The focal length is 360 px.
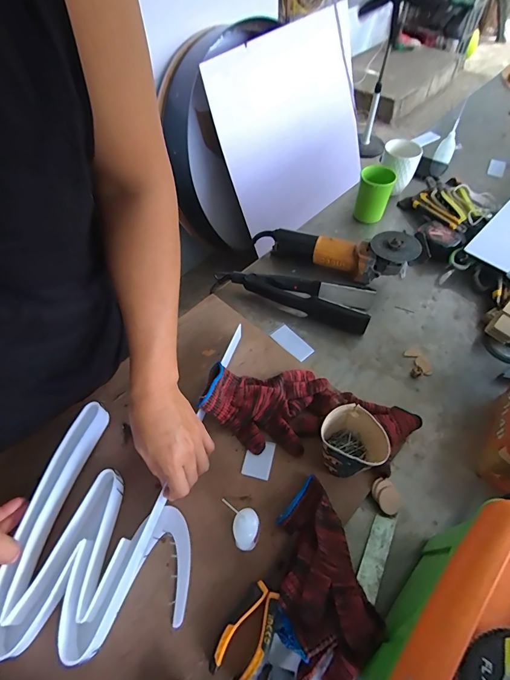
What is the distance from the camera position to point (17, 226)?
25.5 centimetres

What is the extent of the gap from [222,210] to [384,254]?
3.031 ft

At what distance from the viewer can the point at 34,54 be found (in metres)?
0.195

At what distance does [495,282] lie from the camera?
26.66 inches

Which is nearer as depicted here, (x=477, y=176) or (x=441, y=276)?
(x=441, y=276)

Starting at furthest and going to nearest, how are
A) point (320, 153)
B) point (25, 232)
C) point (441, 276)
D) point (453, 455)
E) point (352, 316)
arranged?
point (320, 153)
point (441, 276)
point (352, 316)
point (453, 455)
point (25, 232)

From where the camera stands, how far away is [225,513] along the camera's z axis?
47.2 cm

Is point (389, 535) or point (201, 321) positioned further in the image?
point (201, 321)

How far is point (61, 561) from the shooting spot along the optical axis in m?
0.426

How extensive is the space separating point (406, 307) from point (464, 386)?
0.179m

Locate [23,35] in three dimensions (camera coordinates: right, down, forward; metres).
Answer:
(-0.121, -0.159, 0.187)

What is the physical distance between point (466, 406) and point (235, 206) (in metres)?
1.175

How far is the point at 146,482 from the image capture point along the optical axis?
1.627 feet

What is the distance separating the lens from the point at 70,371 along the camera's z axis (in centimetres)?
46.0

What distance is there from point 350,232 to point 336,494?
575 mm

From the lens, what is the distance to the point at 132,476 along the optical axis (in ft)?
1.640

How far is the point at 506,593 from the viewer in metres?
0.285

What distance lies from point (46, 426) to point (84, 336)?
0.215m

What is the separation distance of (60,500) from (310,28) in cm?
187.5

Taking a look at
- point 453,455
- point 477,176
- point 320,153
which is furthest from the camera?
point 320,153

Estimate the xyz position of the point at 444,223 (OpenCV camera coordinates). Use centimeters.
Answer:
(41.3, -25.3, 77.8)

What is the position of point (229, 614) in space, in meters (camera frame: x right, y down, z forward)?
(-0.029, 0.311, 0.405)

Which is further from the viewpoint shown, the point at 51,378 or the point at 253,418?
the point at 253,418
